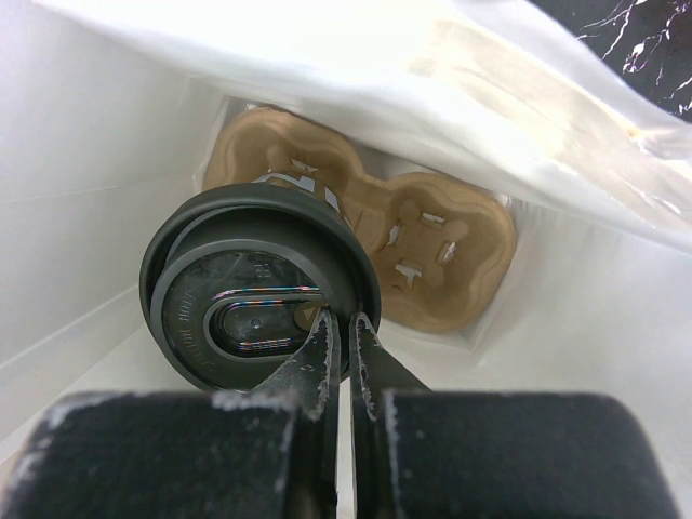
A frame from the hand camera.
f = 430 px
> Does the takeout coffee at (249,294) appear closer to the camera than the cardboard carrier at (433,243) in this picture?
Yes.
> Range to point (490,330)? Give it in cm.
Close to 30.1 centimeters.
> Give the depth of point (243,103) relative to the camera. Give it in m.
Somewhere near 0.305 meters.
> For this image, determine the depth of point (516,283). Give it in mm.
287 millimeters.
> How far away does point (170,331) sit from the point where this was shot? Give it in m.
Somewhere near 0.144 meters.
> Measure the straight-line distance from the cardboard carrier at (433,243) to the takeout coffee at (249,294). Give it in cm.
Roughly 22.1 centimeters.
